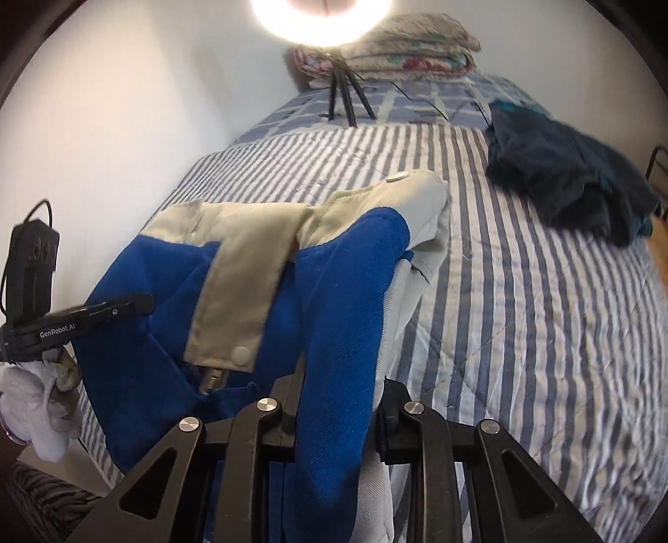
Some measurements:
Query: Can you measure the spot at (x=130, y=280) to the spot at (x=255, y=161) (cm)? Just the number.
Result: 41.5
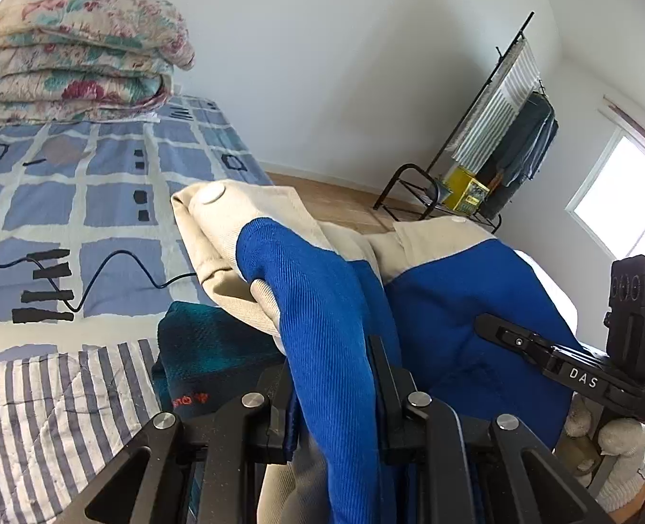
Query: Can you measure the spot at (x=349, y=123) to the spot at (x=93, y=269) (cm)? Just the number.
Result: 164.0
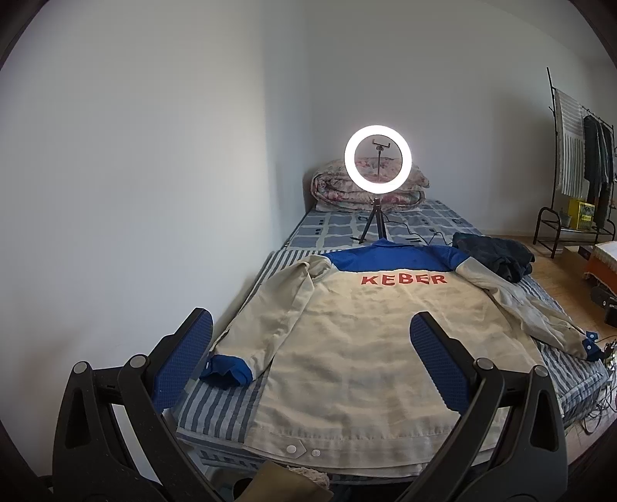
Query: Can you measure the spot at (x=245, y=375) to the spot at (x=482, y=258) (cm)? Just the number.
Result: 77.7
